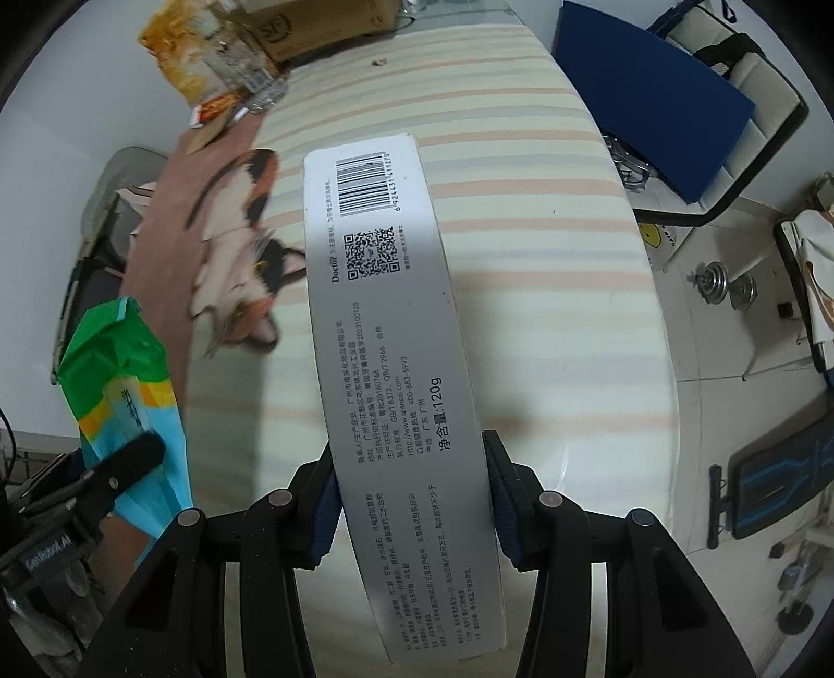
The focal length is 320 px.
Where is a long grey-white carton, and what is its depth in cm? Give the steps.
Pixel: (395, 376)
Endpoints: (324, 417), (472, 388)
Apparent span = √((472 − 324)² + (417 − 388)²) = 151 px
Actual span ≈ 4.7 cm
Distance from the camera = focal length × actual span ÷ apparent span = 320 × 4.7 ÷ 151 = 10.0 cm
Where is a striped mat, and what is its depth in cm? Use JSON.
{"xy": [548, 291], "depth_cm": 19.6}
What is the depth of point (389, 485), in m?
0.093
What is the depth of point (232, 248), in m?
0.285
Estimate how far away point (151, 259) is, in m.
0.339
